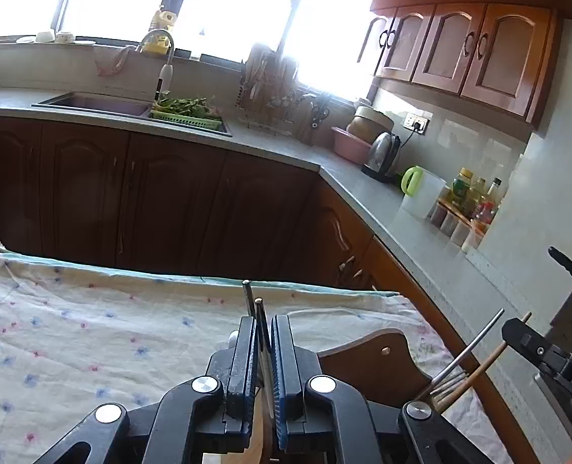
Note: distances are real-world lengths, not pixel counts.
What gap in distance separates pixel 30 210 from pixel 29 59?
89.3cm

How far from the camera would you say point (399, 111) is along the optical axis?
1621mm

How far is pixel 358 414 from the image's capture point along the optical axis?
0.07 metres

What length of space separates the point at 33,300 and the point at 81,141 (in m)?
0.84

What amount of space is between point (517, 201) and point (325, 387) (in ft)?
3.05

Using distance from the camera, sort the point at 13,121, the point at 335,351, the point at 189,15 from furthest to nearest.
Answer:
the point at 189,15 → the point at 13,121 → the point at 335,351

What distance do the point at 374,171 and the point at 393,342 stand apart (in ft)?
4.15

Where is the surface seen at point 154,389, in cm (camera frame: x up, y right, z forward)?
(-15.8, -13.0, 26.5)

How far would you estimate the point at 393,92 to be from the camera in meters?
1.67

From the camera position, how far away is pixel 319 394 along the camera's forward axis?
0.07m

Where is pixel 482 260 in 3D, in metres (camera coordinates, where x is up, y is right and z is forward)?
(-0.078, 0.595, 0.807)

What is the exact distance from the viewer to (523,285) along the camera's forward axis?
2.178ft

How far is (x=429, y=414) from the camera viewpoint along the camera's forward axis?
0.212 ft

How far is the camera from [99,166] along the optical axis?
0.96 meters

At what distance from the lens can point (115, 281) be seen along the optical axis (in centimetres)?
36.3

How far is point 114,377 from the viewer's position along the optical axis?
25.6 centimetres

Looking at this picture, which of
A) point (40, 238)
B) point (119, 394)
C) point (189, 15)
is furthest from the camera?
point (189, 15)

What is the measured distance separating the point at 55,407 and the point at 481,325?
68.4 centimetres

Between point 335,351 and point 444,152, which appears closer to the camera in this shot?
point 335,351

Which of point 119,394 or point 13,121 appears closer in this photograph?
point 119,394

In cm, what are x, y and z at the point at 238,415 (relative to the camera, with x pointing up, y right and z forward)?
(-4.7, -1.1, 7.0)

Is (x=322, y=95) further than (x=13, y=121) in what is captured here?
Yes

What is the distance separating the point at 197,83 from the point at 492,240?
4.655 feet
